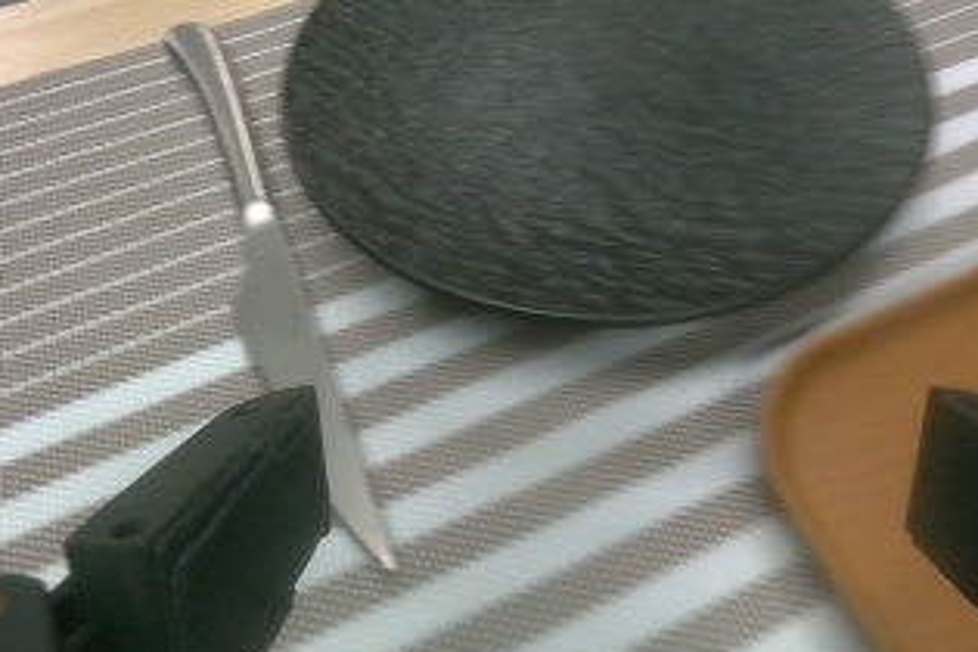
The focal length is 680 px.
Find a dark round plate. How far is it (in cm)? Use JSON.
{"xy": [616, 163], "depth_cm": 21.6}
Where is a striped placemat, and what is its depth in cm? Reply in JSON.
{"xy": [606, 606], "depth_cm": 15.9}
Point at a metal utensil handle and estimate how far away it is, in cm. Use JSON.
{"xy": [190, 38], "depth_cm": 25.8}
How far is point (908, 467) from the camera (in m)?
0.172
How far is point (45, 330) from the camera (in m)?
0.198
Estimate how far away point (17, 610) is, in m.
0.055
